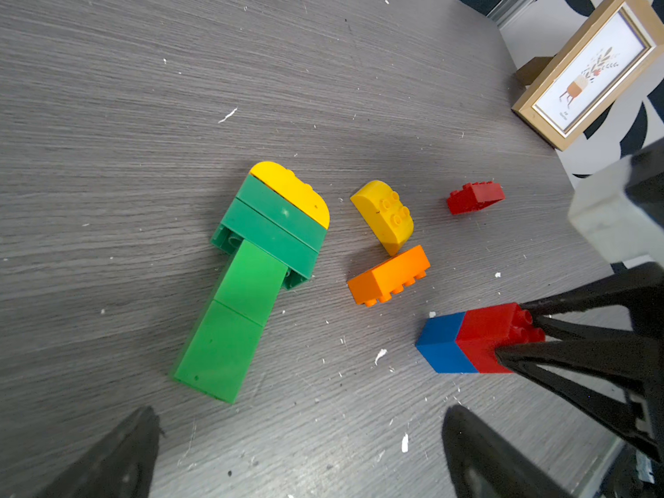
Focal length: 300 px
left/right + up/down from the gripper's centerline to the green-yellow build seen at (253, 276)
Answer in millimeters. Answer in a sentence.
Answer:
Correction is 23 mm to the left and 4 mm up.
Still short of the green-yellow build seen at (253, 276) after the jaws advance 200 mm straight ahead?
Answer:
No
